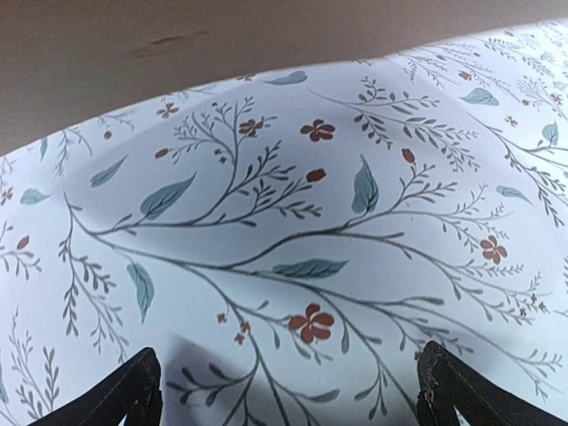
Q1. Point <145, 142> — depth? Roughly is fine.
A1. 0.16 m.

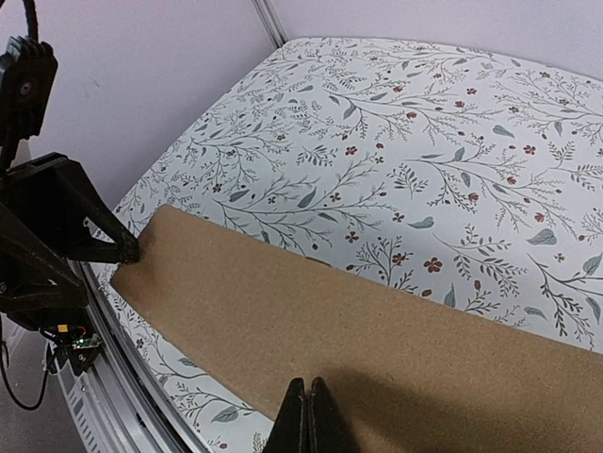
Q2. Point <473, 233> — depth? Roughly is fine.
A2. 0.29 m.

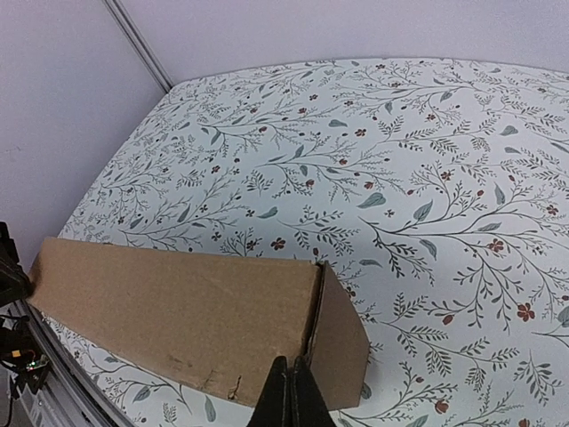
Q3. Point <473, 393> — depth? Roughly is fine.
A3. 0.19 m.

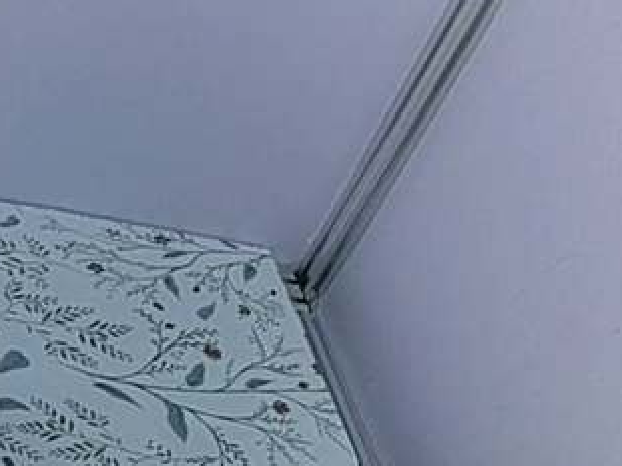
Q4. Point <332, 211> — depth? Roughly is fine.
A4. 0.73 m.

